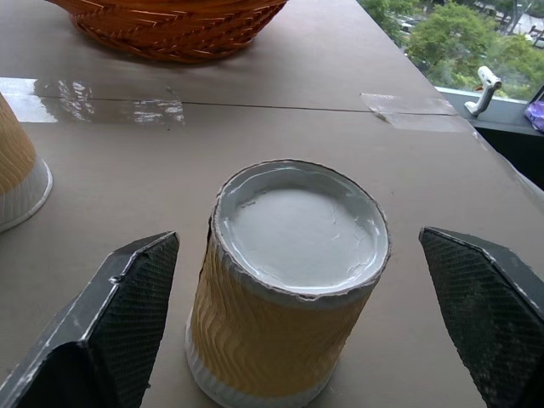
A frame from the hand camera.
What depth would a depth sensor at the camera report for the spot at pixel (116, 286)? Approx. 6.6 centimeters
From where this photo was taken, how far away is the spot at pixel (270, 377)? Approx. 10.5 centimeters
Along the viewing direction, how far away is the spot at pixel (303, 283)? Approx. 8.5 centimeters
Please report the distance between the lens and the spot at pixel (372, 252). Approx. 9.7 centimeters
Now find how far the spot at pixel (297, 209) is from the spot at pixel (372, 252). Approx. 2.5 centimeters
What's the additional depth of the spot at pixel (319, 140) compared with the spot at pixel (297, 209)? Approx. 14.7 centimeters
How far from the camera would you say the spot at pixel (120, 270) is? Approx. 7.0 centimeters
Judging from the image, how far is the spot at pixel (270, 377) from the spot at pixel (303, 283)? Approx. 4.1 centimeters
